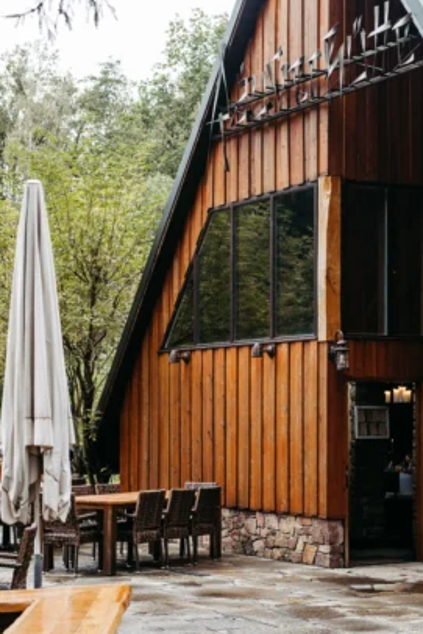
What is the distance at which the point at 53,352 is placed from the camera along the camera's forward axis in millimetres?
7910

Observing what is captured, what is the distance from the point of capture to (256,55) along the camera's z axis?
1534cm

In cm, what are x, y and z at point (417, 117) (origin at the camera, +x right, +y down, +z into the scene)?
(231, -222, 1422)

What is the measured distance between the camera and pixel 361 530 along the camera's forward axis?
15.7m

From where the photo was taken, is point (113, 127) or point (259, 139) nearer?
point (259, 139)

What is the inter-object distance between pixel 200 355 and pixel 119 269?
565 cm

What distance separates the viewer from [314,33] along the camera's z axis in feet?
46.2

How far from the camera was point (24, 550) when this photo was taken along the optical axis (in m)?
8.46

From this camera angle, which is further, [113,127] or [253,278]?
[113,127]

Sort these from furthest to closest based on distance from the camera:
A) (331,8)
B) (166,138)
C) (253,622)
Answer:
(166,138), (331,8), (253,622)

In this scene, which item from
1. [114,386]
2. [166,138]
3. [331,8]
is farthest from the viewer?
[166,138]

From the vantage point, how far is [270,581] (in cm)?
1196

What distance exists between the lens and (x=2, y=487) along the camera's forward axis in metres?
7.68

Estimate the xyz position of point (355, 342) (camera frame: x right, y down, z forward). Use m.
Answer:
(1.55, 0.28, 13.53)

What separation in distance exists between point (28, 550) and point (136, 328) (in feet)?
29.9

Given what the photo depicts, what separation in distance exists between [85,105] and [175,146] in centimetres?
319

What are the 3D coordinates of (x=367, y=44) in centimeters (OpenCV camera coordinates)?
(170, -295, 1385)

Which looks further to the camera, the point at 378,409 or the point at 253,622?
the point at 378,409

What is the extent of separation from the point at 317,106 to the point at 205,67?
77.5ft

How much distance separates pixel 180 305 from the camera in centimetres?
1660

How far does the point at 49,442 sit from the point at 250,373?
7333 mm

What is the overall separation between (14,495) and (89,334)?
1376cm

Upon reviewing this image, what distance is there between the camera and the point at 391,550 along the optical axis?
14.9 m
